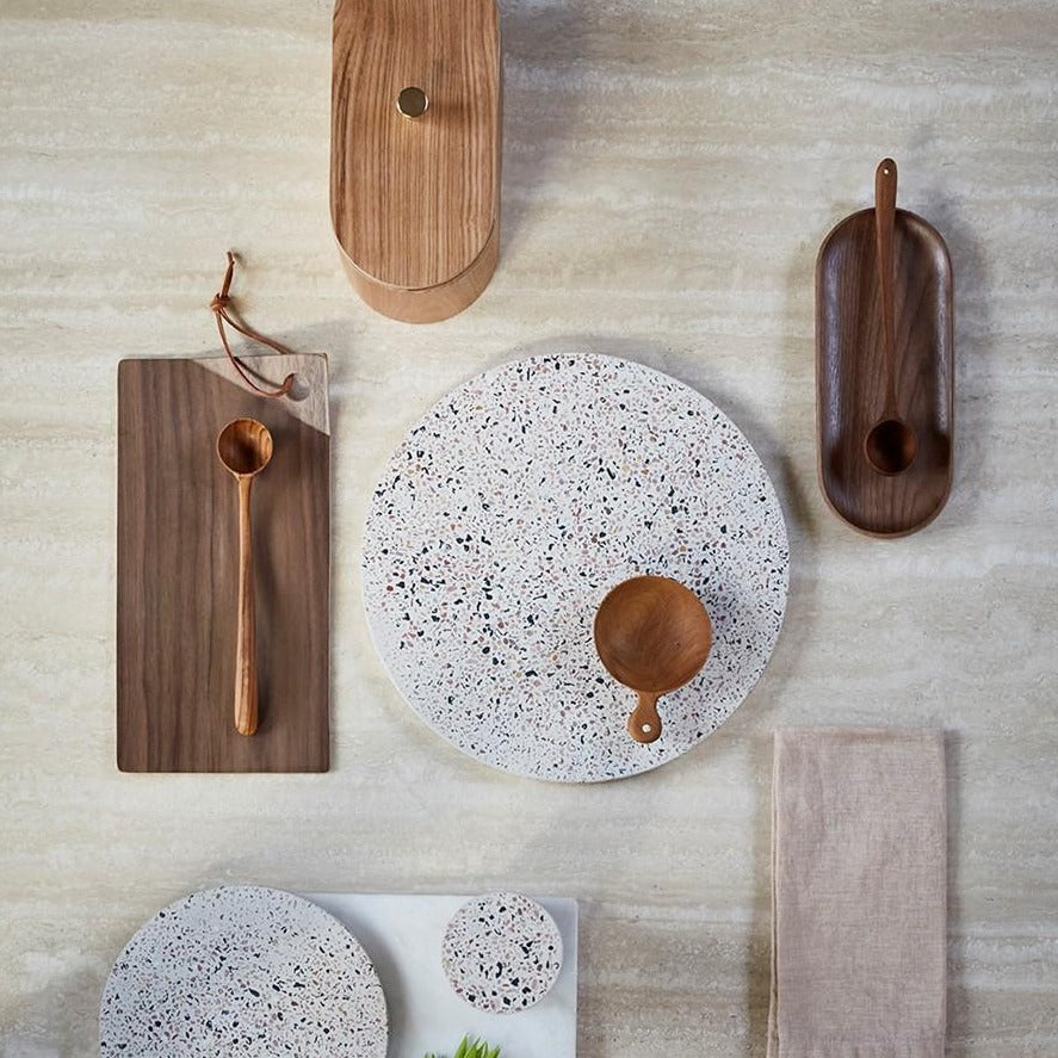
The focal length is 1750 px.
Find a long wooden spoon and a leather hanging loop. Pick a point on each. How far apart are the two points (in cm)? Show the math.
Long wooden spoon: at (890, 427), depth ≈ 143.9 cm
Leather hanging loop: at (247, 333), depth ≈ 145.0 cm
Gap in the image plane ≈ 53.5 cm
Depth gap = 145.0 − 143.9 = 1.1 cm
Straight-line distance = √(gap in the image plane² + depth gap²) = √(53.5² + 1.1²) = 53.5 cm
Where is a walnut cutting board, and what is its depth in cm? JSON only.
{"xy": [206, 570], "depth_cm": 143.8}
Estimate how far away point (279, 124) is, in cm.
146.2
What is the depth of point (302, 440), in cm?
144.3
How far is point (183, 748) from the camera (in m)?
1.436
